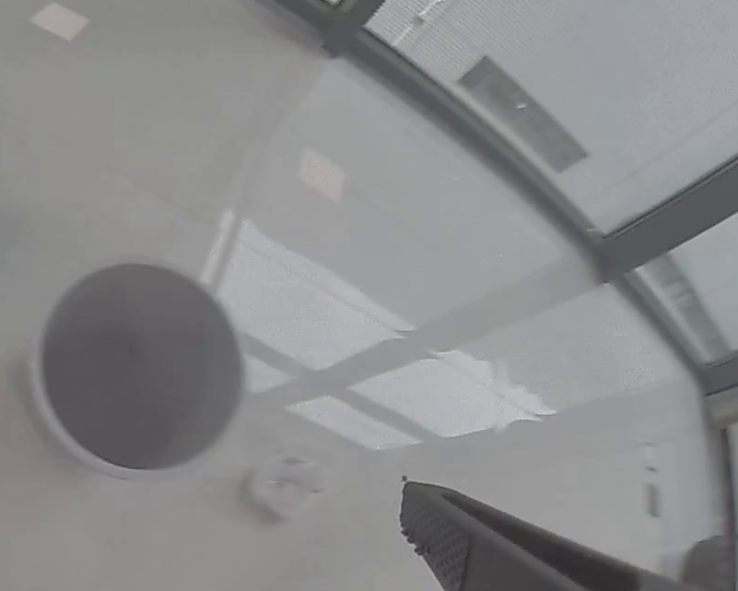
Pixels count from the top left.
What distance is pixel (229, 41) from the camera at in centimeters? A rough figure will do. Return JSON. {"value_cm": 104}
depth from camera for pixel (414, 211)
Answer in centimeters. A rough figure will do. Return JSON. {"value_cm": 124}
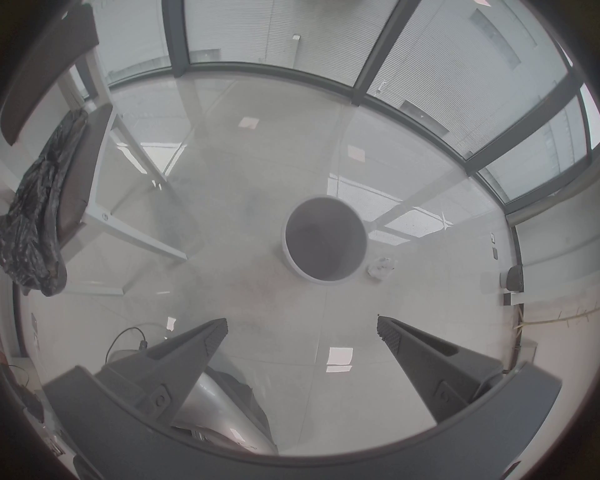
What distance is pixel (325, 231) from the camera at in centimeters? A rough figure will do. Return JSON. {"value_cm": 55}
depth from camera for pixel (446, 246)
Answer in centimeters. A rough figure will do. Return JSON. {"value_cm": 76}
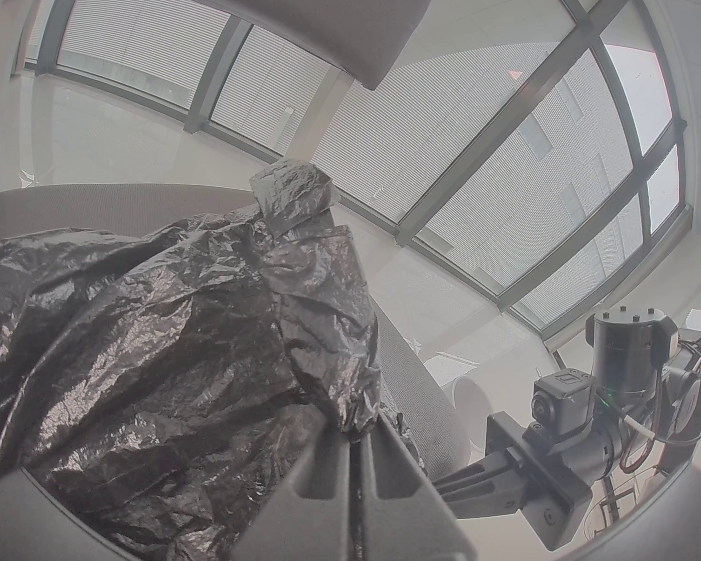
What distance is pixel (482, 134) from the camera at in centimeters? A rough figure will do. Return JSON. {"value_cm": 115}
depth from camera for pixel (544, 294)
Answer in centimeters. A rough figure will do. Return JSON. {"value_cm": 216}
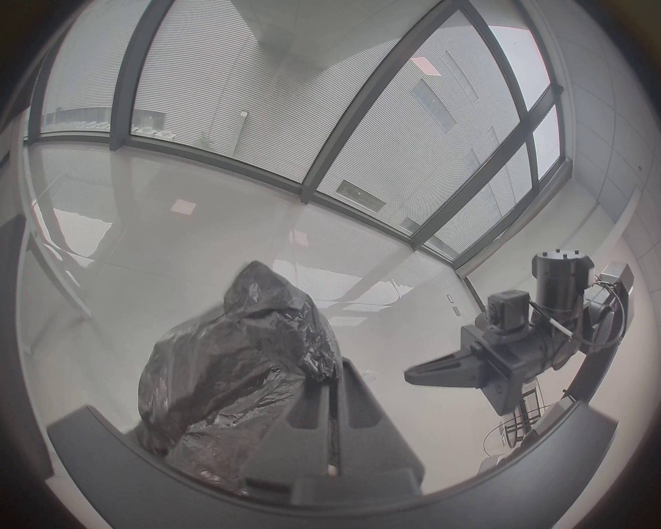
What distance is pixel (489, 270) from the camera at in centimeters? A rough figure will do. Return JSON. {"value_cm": 232}
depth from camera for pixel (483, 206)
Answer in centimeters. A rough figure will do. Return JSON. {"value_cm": 175}
